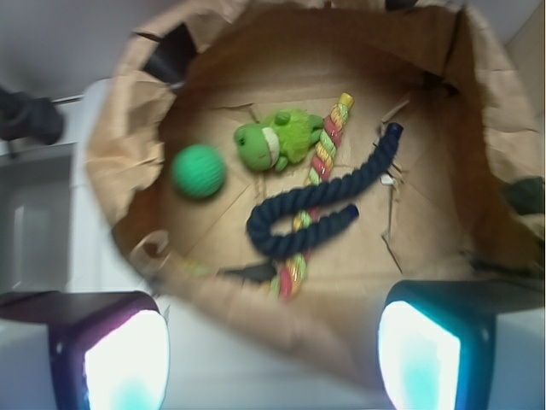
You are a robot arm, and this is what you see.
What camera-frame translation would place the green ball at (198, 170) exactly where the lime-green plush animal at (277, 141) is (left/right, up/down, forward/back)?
Right 0.059 m, up 0.022 m, forward 0.001 m
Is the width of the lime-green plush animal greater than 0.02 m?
Yes
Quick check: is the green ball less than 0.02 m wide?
No
